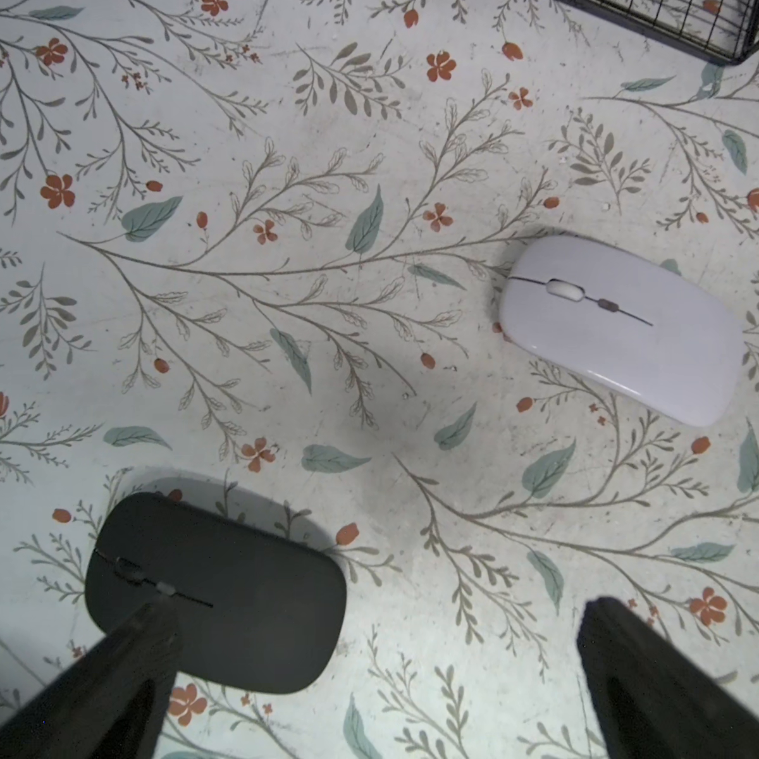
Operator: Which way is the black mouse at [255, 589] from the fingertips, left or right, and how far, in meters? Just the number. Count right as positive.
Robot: -0.049
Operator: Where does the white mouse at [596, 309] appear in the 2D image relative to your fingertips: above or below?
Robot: above
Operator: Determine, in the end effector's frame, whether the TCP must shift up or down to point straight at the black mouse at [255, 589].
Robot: down
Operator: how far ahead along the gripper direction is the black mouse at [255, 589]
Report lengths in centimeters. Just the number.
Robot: 5.6
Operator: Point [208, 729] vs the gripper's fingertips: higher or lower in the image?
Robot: lower
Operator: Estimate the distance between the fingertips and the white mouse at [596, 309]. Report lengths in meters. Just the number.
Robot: 0.150
